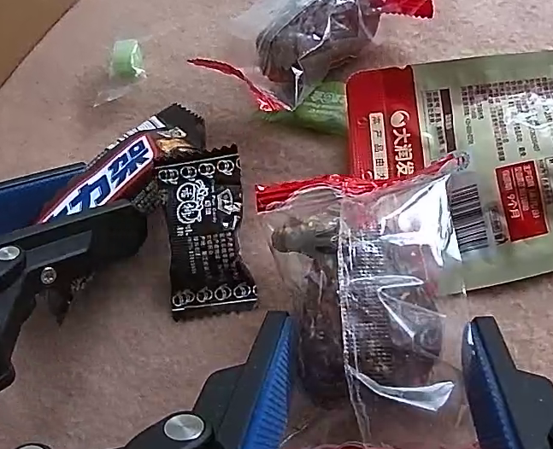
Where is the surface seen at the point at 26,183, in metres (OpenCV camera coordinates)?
(-0.089, -0.013, 0.170)

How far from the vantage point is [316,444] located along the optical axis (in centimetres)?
11.4

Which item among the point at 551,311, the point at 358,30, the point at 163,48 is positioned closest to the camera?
the point at 551,311

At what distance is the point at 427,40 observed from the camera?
0.616 ft

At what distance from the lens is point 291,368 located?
4.46 inches

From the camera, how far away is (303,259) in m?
0.12

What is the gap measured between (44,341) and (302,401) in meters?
0.11

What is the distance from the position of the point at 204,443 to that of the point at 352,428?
0.147ft

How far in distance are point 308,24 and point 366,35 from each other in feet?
0.08

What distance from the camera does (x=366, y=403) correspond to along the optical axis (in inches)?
4.26

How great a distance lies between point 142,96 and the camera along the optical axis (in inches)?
8.82

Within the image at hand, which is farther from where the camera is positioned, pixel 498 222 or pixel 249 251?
pixel 249 251

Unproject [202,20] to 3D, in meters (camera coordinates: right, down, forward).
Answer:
(-0.038, -0.097, 0.239)

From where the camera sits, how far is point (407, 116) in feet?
0.54

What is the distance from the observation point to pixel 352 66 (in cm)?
18.9

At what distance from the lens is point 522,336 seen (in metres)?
0.13

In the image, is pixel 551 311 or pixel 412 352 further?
pixel 551 311

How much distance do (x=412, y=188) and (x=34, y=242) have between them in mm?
104

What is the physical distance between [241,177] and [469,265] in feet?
0.28

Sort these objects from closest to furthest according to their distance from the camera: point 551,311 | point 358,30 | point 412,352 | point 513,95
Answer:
point 412,352 < point 551,311 < point 513,95 < point 358,30

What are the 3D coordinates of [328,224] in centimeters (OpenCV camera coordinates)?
(1.2, 0.0, 12.3)

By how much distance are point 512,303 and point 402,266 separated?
0.04m
